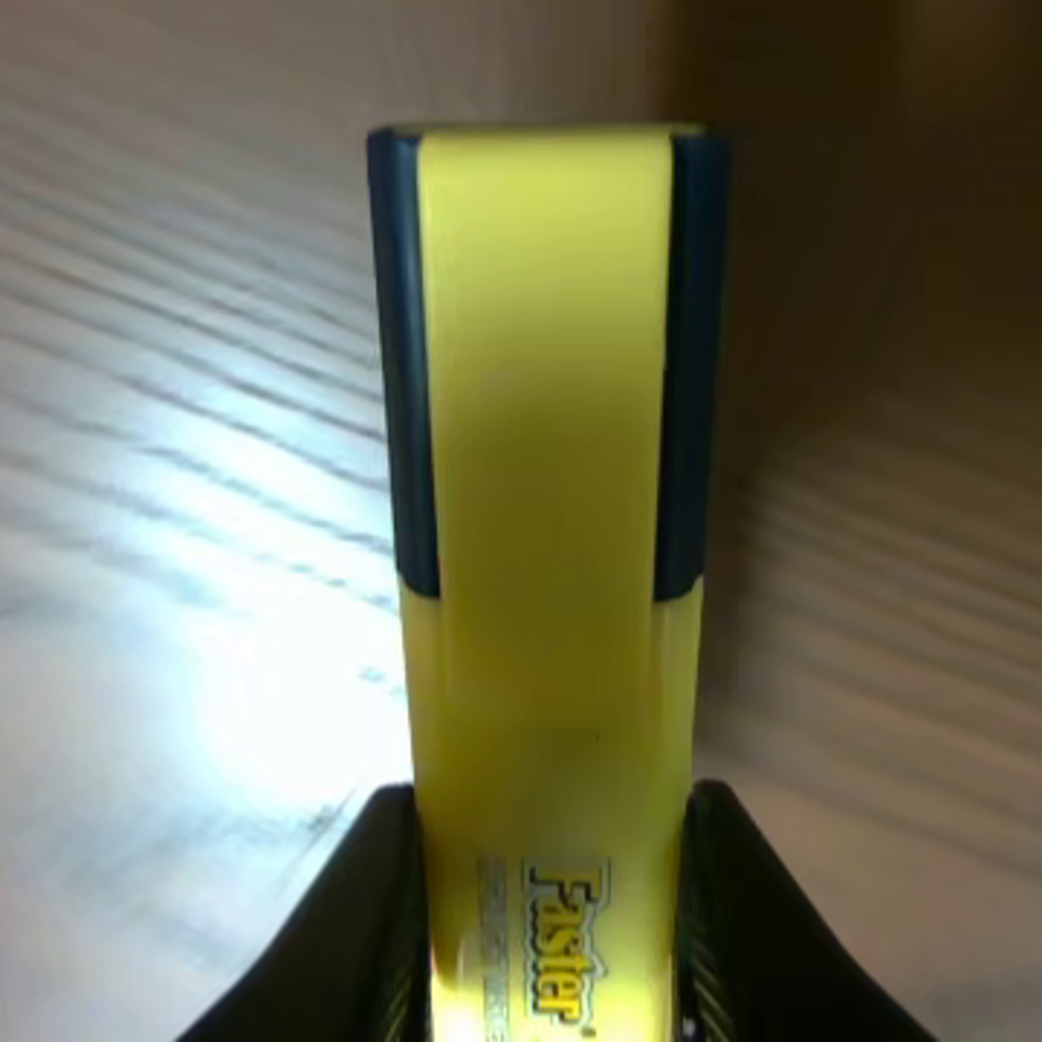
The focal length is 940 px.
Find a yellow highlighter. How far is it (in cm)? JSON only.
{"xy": [548, 230], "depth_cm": 6.3}
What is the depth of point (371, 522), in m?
0.14
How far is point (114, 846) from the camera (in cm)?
16.0
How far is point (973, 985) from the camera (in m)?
0.16
